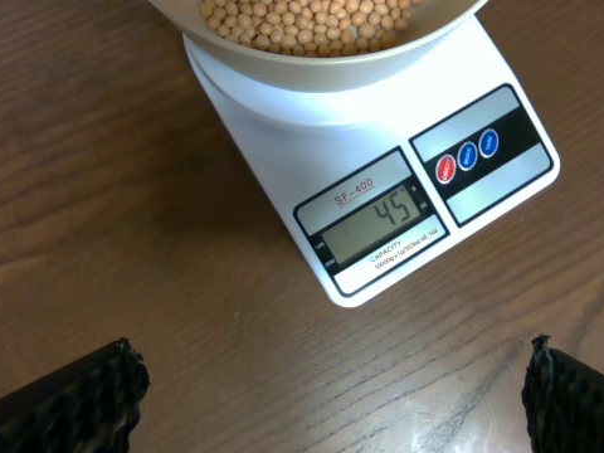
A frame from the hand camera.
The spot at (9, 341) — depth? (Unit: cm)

23.2 cm

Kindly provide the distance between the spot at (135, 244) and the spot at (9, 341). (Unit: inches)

3.2 in

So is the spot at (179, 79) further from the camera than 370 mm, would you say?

no

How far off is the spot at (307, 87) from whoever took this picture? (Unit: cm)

17.8 cm

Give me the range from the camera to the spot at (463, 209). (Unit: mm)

214 mm

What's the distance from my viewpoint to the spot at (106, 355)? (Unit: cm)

9.0 cm

